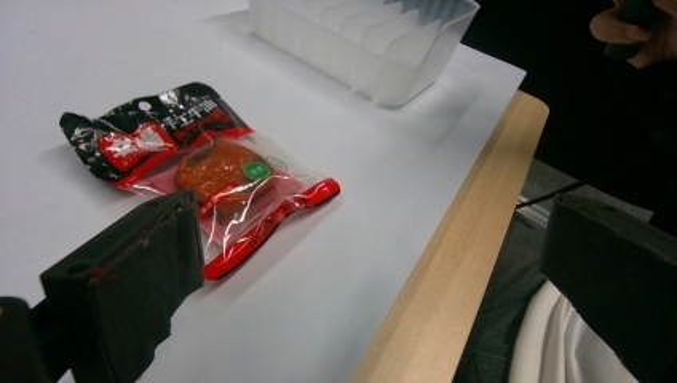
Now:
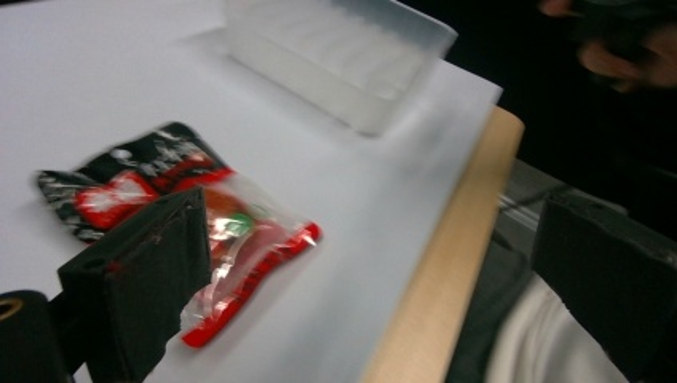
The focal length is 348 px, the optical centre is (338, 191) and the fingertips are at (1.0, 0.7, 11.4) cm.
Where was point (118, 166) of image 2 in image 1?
[140, 117]
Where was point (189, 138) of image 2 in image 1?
[210, 97]
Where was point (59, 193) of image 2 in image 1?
[84, 137]
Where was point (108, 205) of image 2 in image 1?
[129, 151]
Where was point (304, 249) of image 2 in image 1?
[320, 201]
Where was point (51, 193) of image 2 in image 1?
[76, 136]
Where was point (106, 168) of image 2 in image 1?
[128, 118]
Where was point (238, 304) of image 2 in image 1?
[253, 245]
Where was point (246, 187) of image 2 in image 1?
[263, 142]
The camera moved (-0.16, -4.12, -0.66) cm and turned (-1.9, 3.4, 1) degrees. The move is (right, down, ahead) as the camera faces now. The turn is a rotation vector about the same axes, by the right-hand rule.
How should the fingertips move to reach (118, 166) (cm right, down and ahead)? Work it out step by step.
Same point in image 1: (140, 117)
Lens distortion: small
With the camera's turn undone = (140, 117) rotated by (1.9, -3.4, -1) degrees = (109, 106)
Shift in y = 106 - 166 = -60 px
Pixels from centre = 106 - 191 = -85 px
Depth = (focal length * move down - pixels from centre * move ahead) / shift = (348 * (-4.12) - (-85) * (-0.66)) / (-60) = (-1433.76 - 56.1) / (-60) = -1489.86 / (-60) = 24.8 cm
Right of the camera = (x - centre x) * depth / focal length = (118 - 338) * 24.8 / 348 = -15.7 cm
Down from the camera = (y - centre y) * depth / focal length = (166 - 191) * 24.8 / 348 = -1.8 cm
Offset = (right, down, depth) - fingertips = (-15.7, -1.8, 24.8) - (1.0, 0.7, 11.4) = (-16.7, -2.5, 13.4) cm
Would the fingertips close on that exact spot? no
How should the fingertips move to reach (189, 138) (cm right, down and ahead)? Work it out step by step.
Same point in image 1: (210, 97)
Lens distortion: small
With the camera's turn undone = (210, 97) rotated by (1.9, -3.4, -1) degrees = (183, 85)
Shift in y = 85 - 138 = -53 px
Pixels from centre = 85 - 191 = -106 px
Depth = (focal length * move down - pixels from centre * move ahead) / shift = (348 * (-4.12) - (-106) * (-0.66)) / (-53) = (-1433.76 - 69.96) / (-53) = -1503.72 / (-53) = 28.4 cm
Right of the camera = (x - centre x) * depth / focal length = (189 - 338) * 28.4 / 348 = -12.2 cm
Down from the camera = (y - centre y) * depth / focal length = (138 - 191) * 28.4 / 348 = -4.3 cm
Offset = (right, down, depth) - fingertips = (-12.2, -4.3, 28.4) - (1.0, 0.7, 11.4) = (-13.2, -5.0, 17.0) cm
Would the fingertips close on that exact spot? no
